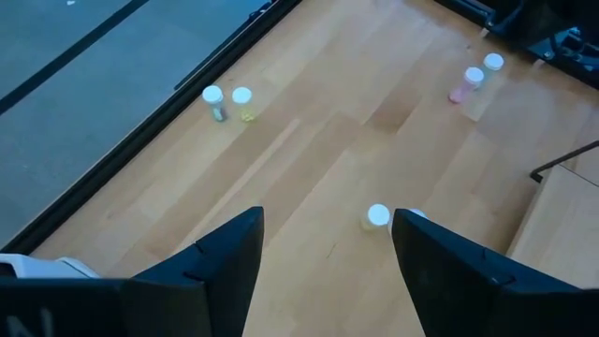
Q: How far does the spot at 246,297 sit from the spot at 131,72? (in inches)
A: 70.9 in.
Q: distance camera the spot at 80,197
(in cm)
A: 42.4 cm.
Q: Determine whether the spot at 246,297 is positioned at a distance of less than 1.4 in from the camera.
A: No.
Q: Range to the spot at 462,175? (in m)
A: 0.460 m.
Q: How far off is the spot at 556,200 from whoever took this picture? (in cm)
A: 40.3 cm.
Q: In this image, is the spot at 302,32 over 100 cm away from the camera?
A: No.
